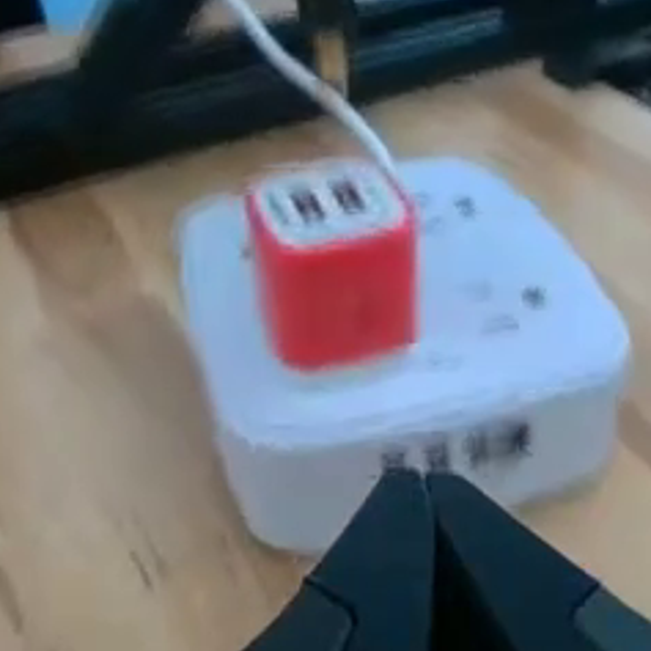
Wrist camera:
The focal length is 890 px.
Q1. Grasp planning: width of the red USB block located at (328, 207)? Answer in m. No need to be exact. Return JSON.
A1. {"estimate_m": 0.03}

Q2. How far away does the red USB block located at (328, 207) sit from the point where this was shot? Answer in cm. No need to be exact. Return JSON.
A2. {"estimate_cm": 19}

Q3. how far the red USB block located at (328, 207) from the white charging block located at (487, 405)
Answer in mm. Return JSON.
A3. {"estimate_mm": 55}

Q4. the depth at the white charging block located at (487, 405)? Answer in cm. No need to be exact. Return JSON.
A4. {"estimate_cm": 19}

